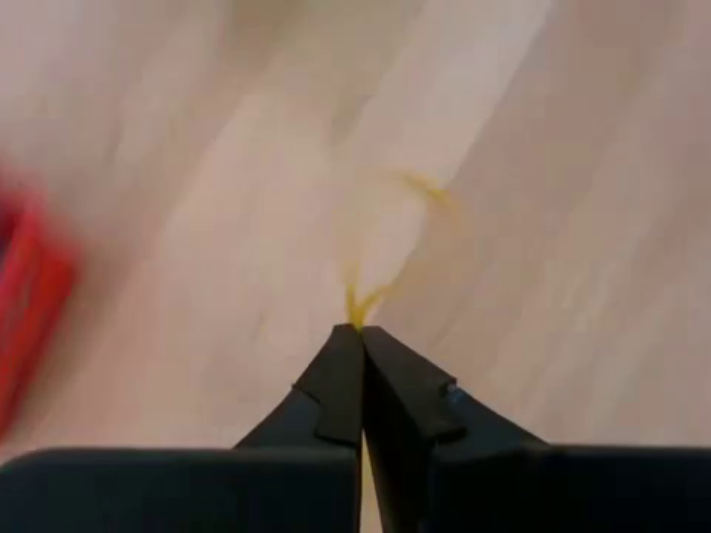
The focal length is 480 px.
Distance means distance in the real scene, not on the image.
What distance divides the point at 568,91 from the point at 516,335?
10.3 cm

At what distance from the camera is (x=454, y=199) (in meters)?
0.196

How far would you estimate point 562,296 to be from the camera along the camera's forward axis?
191mm

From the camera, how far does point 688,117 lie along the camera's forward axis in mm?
204

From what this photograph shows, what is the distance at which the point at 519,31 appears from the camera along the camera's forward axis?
0.208 meters

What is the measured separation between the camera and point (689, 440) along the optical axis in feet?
0.604

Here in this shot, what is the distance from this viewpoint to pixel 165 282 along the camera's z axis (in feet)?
0.618

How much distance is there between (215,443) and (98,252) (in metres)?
0.091

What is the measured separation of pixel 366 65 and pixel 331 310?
0.104m

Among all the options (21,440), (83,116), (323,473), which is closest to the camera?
(323,473)

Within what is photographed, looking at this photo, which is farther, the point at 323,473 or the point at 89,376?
the point at 89,376

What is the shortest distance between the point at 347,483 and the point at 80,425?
18.6cm

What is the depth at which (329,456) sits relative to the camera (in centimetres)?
3.5

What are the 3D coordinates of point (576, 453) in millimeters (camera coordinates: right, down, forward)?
(16, 14, 36)

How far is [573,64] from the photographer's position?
20.6 cm

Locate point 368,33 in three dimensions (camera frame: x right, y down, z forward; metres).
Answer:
(0.005, -0.100, 0.207)

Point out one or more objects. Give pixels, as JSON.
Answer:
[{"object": "thin yellow rubber band", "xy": [405, 245]}]

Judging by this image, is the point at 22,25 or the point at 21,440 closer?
the point at 21,440
